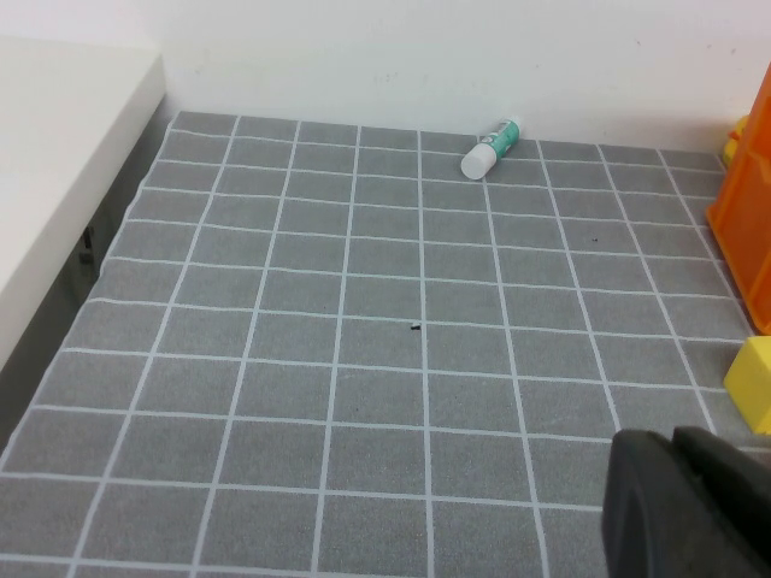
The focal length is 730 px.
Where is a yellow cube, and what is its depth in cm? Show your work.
Pixel: (748, 378)
Edges: (747, 340), (747, 423)
Span in pixels = 423 - 340 = 83 px
True span ≈ 4.2 cm
Depth = focal length * true span / span in pixels = 730 * 4.2 / 83 = 36.9 cm
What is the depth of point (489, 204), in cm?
49.8
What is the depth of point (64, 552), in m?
0.283
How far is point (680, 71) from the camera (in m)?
0.539
